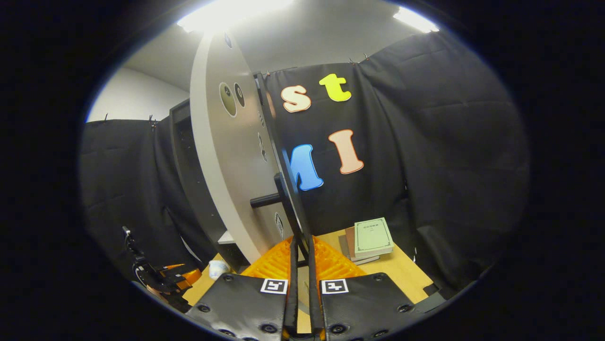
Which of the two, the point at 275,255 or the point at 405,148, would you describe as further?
the point at 405,148

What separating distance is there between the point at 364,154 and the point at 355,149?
7.0cm

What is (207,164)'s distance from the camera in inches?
3.20

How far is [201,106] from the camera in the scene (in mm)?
71

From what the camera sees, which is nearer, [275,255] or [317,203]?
[275,255]

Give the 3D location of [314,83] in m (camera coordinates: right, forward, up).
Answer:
(0.080, 0.895, 0.733)

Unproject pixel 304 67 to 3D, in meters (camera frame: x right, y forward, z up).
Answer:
(0.006, 0.896, 0.948)

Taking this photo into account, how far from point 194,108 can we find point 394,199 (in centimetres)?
109.9

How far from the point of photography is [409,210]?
32.76 inches

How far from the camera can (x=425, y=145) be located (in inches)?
25.34

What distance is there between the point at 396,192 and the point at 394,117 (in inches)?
22.39

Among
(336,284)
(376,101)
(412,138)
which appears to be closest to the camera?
(336,284)

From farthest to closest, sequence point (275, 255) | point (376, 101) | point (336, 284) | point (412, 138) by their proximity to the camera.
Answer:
point (376, 101), point (412, 138), point (275, 255), point (336, 284)

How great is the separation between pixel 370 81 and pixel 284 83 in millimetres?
641

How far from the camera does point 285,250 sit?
0.338ft

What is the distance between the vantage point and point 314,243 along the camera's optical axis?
0.372 feet

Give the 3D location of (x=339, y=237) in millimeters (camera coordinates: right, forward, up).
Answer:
(210, 797, -422)

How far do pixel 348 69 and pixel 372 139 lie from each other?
2.246 ft

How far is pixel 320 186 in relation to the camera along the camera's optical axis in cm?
90.5

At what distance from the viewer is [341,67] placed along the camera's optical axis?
89.3cm

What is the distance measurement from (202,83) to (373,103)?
3.623 feet

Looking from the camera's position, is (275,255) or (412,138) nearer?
(275,255)

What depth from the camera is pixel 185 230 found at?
0.764 metres
